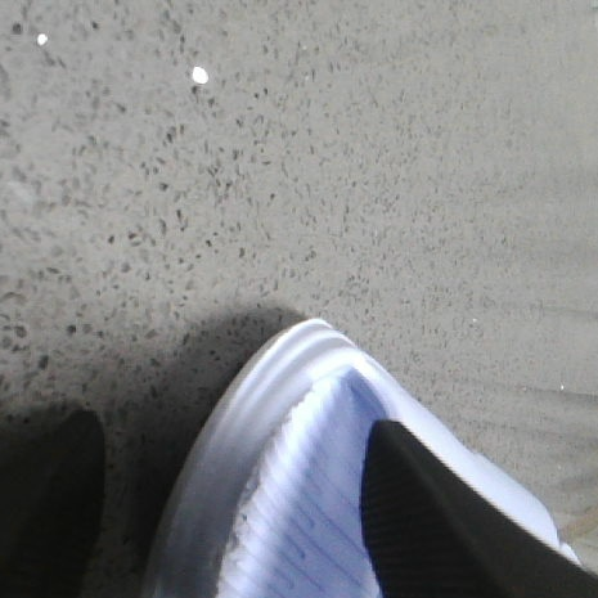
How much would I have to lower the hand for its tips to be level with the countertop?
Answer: 2.8 cm
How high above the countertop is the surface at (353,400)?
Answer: 2.2 cm
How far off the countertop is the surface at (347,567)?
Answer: 2.6 cm
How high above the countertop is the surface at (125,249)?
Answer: 0.0 cm
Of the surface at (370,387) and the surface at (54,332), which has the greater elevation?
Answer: the surface at (370,387)
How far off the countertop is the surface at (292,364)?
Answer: 2.5 cm
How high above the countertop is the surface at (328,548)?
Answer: 2.4 cm
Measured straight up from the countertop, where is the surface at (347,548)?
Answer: 2.5 cm
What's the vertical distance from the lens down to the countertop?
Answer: 10.2 cm
